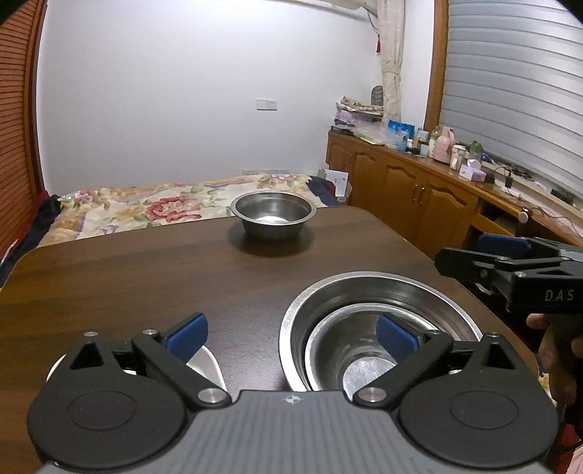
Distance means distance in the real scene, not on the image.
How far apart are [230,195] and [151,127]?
1.052 metres

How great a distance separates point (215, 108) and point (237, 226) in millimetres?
1757

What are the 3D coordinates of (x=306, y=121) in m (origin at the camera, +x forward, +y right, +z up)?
(2.069, 0.083, 1.085)

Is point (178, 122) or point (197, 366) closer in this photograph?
point (197, 366)

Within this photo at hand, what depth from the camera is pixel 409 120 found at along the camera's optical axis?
1.788 metres

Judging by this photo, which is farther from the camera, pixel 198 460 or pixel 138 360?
pixel 138 360

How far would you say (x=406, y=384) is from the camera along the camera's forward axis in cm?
6.3

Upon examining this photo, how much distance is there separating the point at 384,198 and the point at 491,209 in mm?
742

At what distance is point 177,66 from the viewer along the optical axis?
4.791ft

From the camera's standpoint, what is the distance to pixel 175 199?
1146 millimetres

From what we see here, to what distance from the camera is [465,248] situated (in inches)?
46.18

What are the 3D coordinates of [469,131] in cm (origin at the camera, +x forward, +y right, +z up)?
(139.2, 113.6, 79.8)

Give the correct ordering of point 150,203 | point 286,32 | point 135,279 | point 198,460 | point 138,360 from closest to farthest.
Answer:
point 198,460
point 138,360
point 135,279
point 150,203
point 286,32

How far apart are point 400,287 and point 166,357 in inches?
7.56

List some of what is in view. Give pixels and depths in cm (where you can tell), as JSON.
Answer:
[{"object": "smaller steel bowl", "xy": [328, 350]}, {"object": "large steel bowl", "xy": [364, 288], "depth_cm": 22.3}, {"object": "floral cover", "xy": [164, 208], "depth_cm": 106.2}, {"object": "dark wooden table", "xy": [146, 277], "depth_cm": 28.9}, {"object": "white dish", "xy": [208, 361], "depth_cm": 17.7}]

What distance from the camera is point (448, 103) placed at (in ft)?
4.830

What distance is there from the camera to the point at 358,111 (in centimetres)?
189.4

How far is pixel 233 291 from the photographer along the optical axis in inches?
11.36
